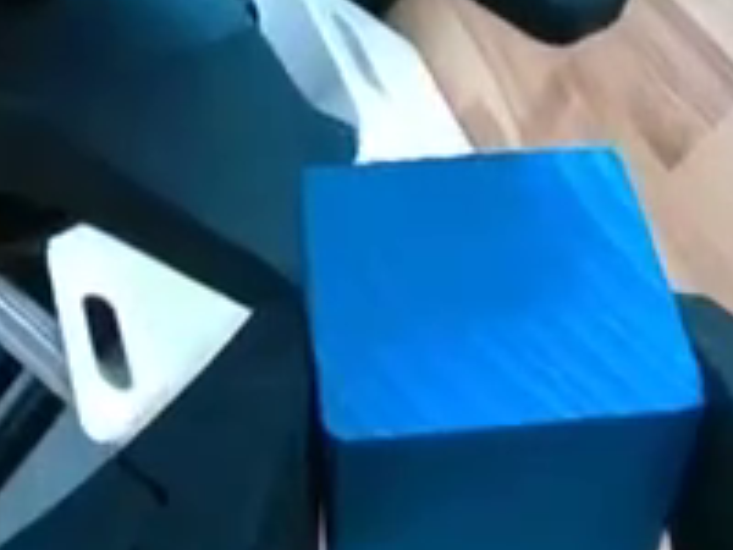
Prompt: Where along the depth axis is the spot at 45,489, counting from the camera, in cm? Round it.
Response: 70

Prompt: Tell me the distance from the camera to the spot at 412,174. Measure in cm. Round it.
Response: 11

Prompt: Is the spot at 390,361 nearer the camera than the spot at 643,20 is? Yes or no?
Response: Yes.

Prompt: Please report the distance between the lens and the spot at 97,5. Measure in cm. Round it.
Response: 16

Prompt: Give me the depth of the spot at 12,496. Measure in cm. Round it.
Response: 72

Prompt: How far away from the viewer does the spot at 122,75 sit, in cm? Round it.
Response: 15

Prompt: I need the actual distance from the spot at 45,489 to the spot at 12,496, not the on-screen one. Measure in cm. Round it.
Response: 4

